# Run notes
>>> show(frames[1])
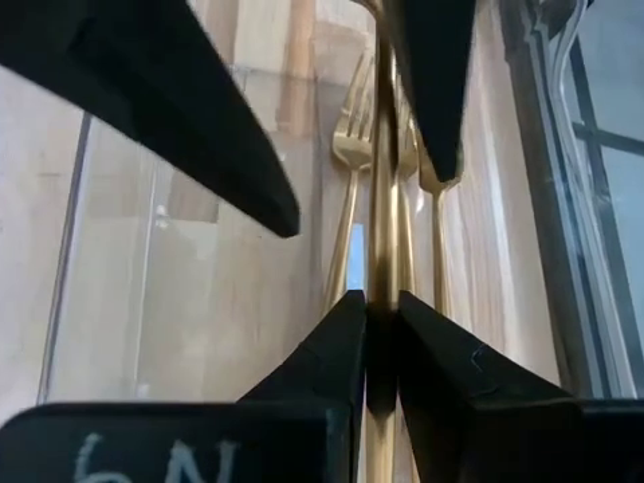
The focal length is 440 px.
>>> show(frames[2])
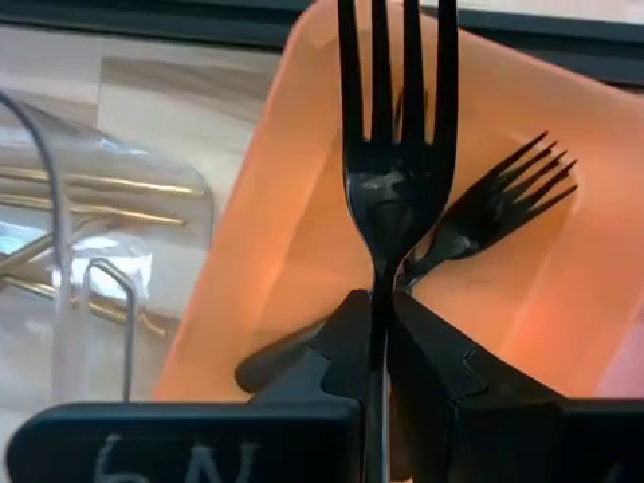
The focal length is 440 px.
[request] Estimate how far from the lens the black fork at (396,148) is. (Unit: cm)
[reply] 10.0 cm.
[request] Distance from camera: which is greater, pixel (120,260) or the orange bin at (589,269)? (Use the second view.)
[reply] Pixel (120,260).
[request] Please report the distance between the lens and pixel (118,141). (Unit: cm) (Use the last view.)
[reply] 22.5 cm.
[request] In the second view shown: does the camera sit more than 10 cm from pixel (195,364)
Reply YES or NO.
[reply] YES.
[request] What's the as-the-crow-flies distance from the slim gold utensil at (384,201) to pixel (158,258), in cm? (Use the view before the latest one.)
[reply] 13.0 cm.
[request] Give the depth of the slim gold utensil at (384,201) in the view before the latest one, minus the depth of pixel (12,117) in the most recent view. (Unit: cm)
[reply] -14.3 cm.
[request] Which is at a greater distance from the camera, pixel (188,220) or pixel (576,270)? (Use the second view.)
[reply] Pixel (188,220).
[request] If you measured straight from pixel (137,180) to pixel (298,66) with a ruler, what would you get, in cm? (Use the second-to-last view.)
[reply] 11.0 cm.
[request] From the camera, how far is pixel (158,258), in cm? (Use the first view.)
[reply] 19.3 cm.
